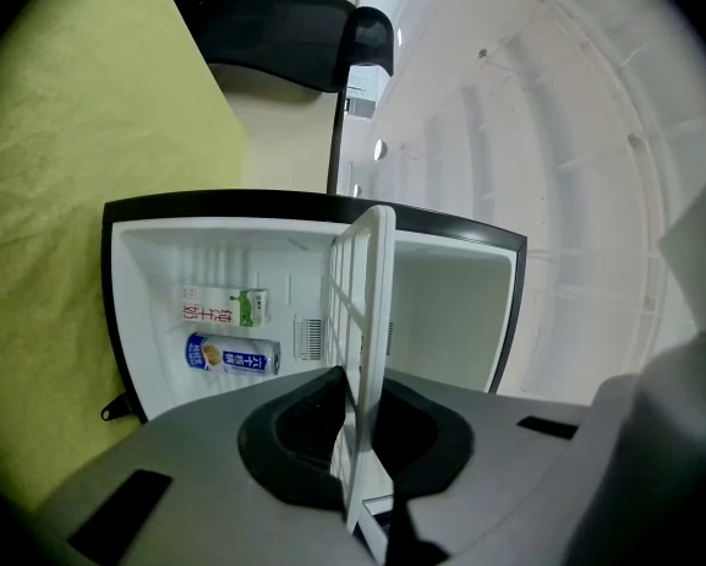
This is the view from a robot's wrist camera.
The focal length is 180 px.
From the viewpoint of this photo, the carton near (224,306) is 0.206 metres away.
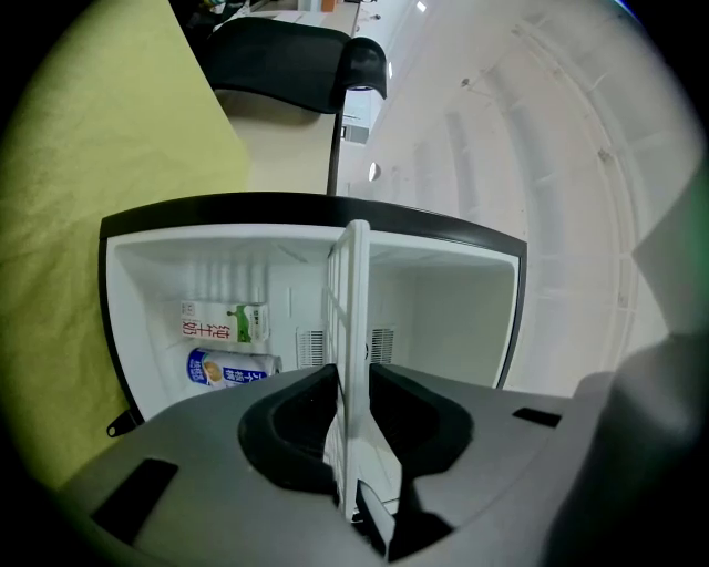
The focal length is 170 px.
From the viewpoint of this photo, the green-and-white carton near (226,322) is 0.170 metres away.
